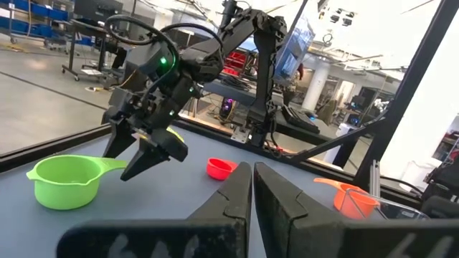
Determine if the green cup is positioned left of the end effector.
Yes
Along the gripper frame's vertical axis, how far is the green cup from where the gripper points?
4.9 inches down
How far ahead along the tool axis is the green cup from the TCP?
8.1 inches
